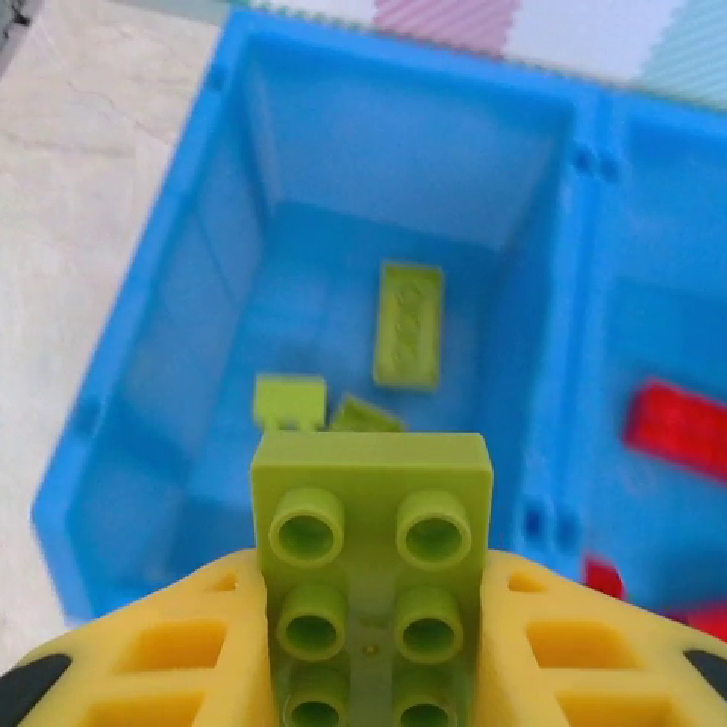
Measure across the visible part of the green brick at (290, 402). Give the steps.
Actual size ≈ 3.4 cm
Endpoints: (253, 402), (326, 402)
Size in pixels = 326 − 253 = 73 px
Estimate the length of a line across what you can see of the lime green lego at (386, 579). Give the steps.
Actual size ≈ 2.9 cm
Endpoints: (265, 579), (479, 579)
Size in pixels = 479 − 265 = 214 px
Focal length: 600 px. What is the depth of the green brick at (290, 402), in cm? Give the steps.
Distance = focal length × actual size / size in pixels = 600 × 3.4 / 73 = 27.9 cm
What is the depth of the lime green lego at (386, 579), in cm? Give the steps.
Distance = focal length × actual size / size in pixels = 600 × 2.9 / 214 = 8.1 cm
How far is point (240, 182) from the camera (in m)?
0.260
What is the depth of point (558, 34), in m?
0.367
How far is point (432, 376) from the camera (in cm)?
29.5
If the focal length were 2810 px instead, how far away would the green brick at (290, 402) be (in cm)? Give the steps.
Distance = focal length × actual size / size in pixels = 2810 × 3.4 / 73 = 130.9 cm
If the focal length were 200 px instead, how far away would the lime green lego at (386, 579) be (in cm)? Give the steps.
Distance = focal length × actual size / size in pixels = 200 × 2.9 / 214 = 2.7 cm
